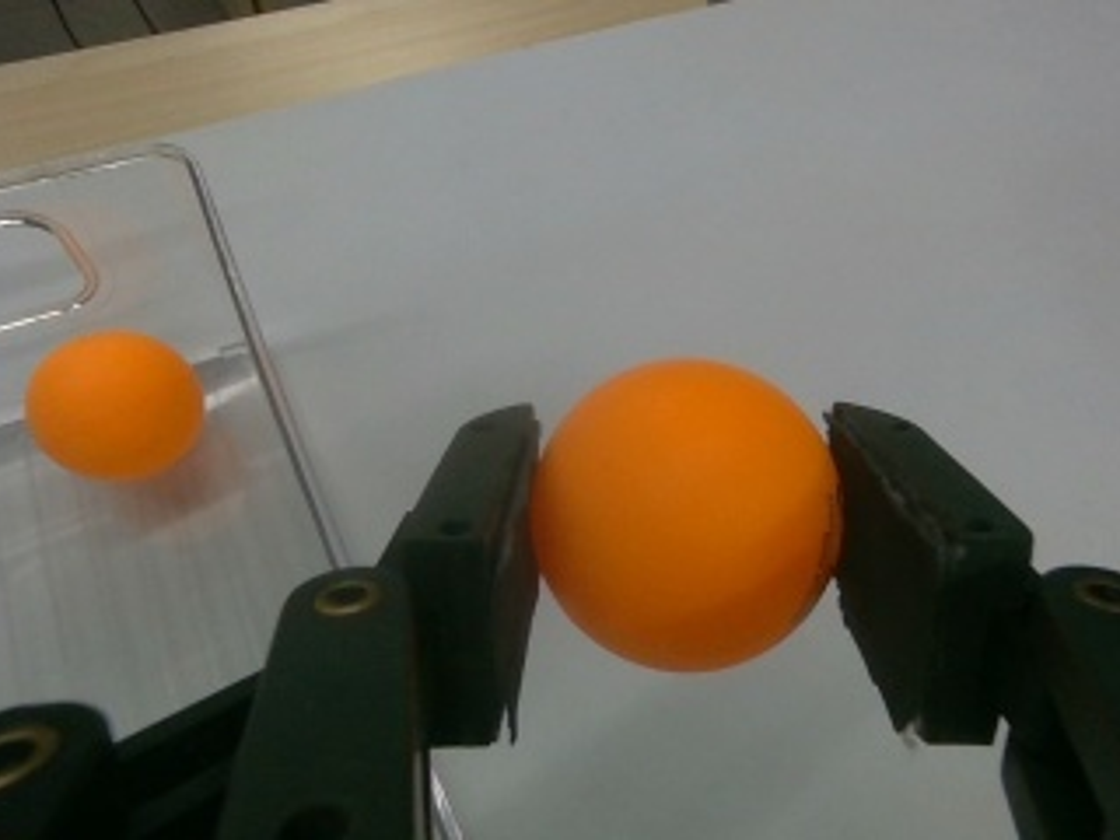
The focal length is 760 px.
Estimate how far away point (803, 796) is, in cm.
19.4
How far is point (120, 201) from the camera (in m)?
0.270
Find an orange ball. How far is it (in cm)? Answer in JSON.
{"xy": [117, 411], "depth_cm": 18.8}
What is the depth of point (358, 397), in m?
0.240
